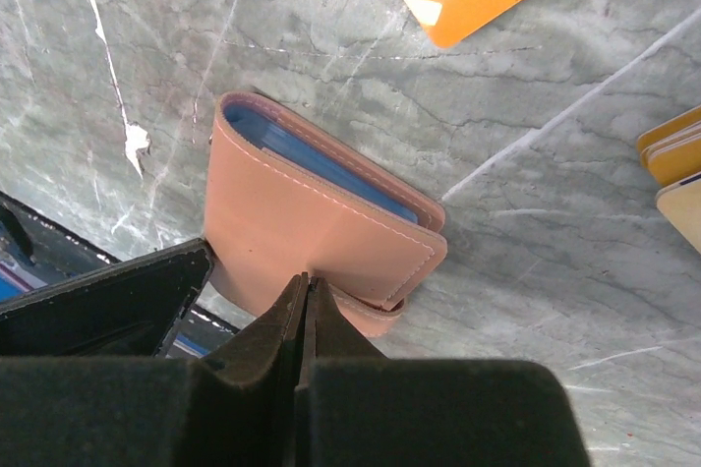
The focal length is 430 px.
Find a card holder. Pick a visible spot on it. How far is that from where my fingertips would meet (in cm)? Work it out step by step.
Where the fingertips would meet: at (308, 282), depth ≈ 14.9 cm
Card holder: at (310, 211), depth ≈ 12.9 cm
Forward = object depth − fingertip depth = 12.9 − 14.9 = -2.0 cm
Right of the fingertips ≈ 0.1 cm
Down from the fingertips ≈ -2.4 cm
Total distance = √(forward² + right² + down²) = √((-2.0)² + 0.1² + (-2.4)²) = 3.1 cm
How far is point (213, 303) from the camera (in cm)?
25.6
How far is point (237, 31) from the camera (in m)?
0.116
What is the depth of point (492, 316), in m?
0.147
